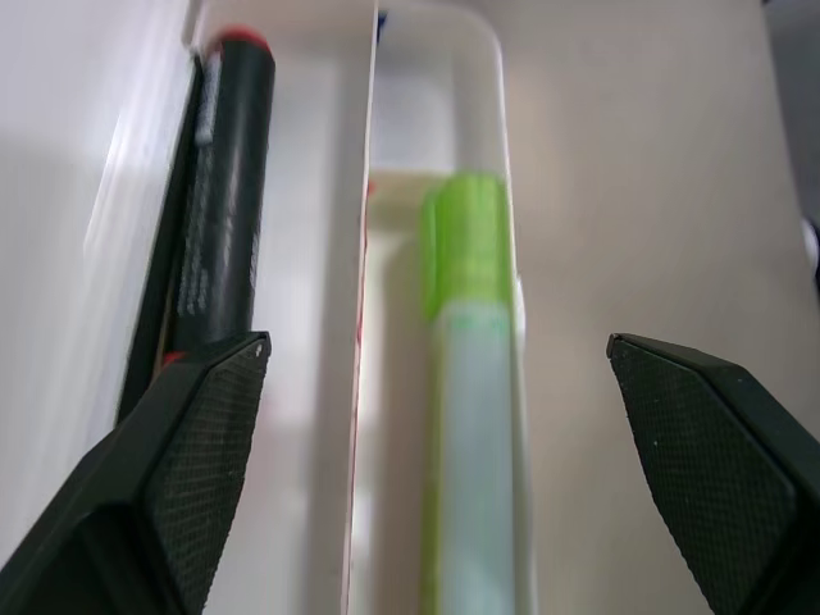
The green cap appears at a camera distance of 138 millimeters.
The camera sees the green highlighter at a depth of 111 millimeters.
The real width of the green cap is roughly 25 millimeters.
